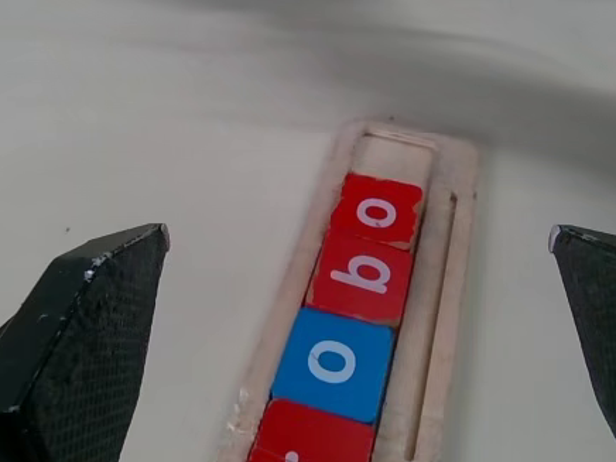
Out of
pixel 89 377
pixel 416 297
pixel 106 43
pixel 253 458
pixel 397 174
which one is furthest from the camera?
pixel 106 43

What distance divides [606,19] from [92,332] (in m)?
0.345

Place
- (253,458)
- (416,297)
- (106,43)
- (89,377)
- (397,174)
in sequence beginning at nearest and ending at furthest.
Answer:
(89,377), (253,458), (416,297), (397,174), (106,43)

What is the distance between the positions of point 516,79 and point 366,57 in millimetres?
75

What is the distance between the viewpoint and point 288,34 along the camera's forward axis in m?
0.282

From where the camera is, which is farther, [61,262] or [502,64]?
[502,64]

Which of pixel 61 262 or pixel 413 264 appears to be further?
pixel 413 264

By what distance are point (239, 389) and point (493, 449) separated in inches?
2.99

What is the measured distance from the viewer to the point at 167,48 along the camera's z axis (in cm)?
26.7

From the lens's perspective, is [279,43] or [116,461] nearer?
[116,461]

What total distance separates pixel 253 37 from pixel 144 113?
0.245 feet

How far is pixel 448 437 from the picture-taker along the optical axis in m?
0.165

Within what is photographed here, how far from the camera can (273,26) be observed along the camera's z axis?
28.5 centimetres

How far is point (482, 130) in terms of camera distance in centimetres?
24.7

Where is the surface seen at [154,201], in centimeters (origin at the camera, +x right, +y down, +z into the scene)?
(-5.8, -1.1, 21.0)

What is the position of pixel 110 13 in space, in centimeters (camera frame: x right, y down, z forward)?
(-10.2, -11.3, 28.2)

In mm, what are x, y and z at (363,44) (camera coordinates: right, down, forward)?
(28, -96, 281)

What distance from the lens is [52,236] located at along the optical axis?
0.646 ft

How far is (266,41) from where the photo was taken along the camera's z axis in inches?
10.89

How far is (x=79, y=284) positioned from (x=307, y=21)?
0.822 feet

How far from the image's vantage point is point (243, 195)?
215 millimetres

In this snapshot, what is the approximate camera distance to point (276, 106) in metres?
0.248
